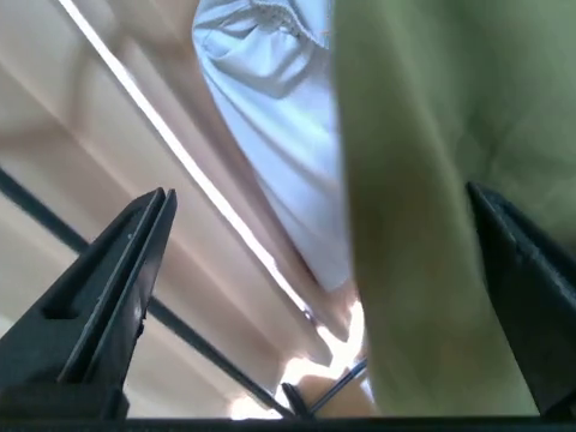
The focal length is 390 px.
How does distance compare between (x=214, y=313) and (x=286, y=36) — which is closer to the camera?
(x=286, y=36)

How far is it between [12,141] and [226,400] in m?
0.94

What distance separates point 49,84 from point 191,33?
0.23 metres

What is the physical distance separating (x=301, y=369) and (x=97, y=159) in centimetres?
90.5

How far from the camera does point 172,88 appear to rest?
623mm

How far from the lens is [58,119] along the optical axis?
62.4cm

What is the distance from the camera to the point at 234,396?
1176mm

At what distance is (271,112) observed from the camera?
0.65 metres

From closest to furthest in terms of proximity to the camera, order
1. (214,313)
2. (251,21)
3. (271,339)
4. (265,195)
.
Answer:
(251,21) < (265,195) < (214,313) < (271,339)

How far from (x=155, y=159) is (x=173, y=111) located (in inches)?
3.57

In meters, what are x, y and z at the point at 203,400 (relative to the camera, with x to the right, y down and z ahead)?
(-0.239, 0.518, 1.104)

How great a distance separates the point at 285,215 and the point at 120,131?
362 mm

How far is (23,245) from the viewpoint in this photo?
670 millimetres

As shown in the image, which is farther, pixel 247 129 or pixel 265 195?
pixel 265 195

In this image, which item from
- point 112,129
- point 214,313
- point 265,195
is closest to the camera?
point 112,129

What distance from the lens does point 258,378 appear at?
114.8cm

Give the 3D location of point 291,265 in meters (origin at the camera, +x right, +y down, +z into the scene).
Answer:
(0.005, 0.121, 0.960)

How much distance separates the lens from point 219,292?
981 millimetres

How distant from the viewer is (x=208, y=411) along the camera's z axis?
3.660 feet

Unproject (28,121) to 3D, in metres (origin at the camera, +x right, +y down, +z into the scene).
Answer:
(-0.390, -0.141, 0.586)

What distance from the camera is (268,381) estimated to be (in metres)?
1.19

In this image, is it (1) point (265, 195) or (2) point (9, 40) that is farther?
(1) point (265, 195)

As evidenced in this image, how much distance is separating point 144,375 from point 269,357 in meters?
0.39
